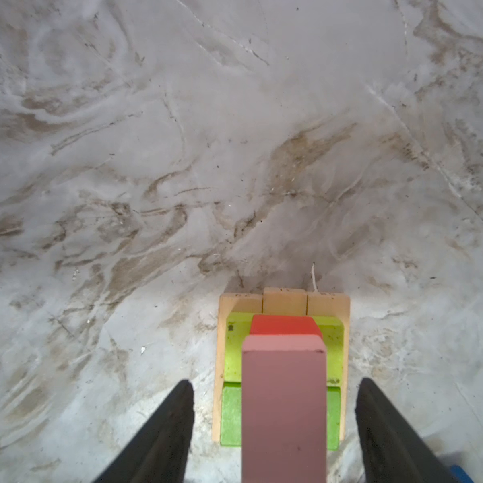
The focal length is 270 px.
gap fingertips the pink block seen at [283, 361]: 1.3 centimetres.
